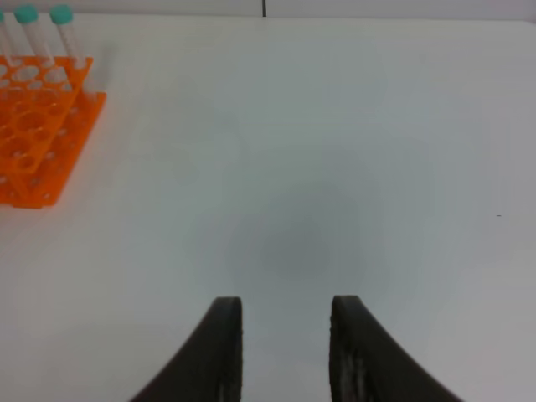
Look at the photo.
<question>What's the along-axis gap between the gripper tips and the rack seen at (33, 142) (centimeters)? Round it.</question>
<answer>32</answer>
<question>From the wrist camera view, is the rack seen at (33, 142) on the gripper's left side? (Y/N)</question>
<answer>Y</answer>
